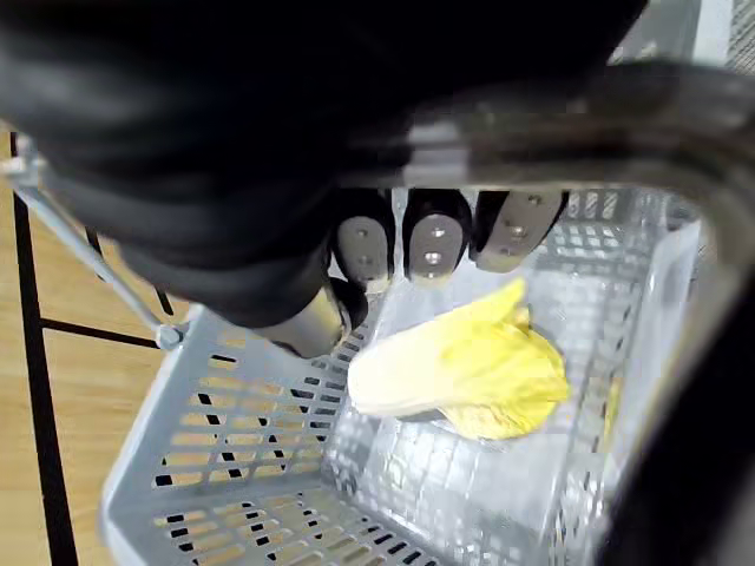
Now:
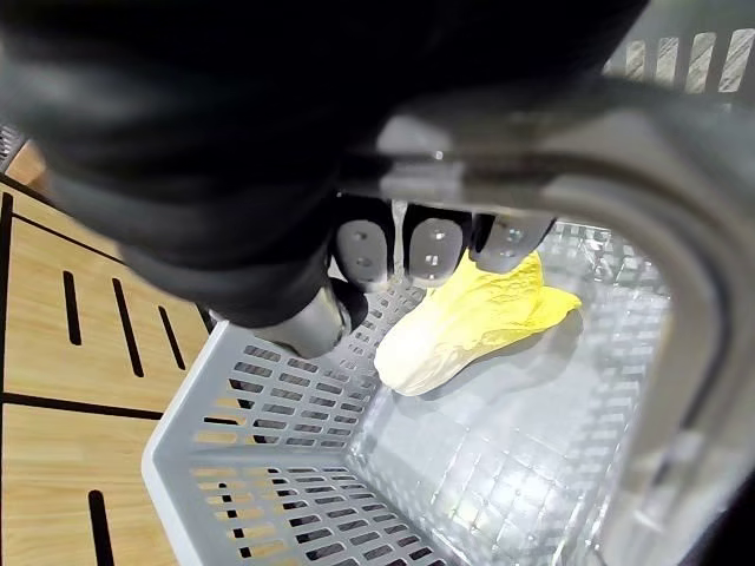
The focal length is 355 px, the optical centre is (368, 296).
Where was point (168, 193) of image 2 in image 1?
on the gripper
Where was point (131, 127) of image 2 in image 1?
on the gripper
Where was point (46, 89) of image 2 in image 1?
on the gripper
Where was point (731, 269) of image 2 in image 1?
out of view
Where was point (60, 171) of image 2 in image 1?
on the gripper
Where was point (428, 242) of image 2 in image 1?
on the gripper
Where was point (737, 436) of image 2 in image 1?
out of view
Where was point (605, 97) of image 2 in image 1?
on the gripper
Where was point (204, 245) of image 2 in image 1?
on the gripper
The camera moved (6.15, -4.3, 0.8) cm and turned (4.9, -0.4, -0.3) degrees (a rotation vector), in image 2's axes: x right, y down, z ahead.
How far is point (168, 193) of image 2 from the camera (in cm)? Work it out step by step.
Same point in image 1: it moves with the camera, so can't triangulate
Depth by eye ~ 5.0 cm
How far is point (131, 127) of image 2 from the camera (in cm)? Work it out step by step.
Same point in image 1: it moves with the camera, so can't triangulate
Depth by eye ~ 4.3 cm
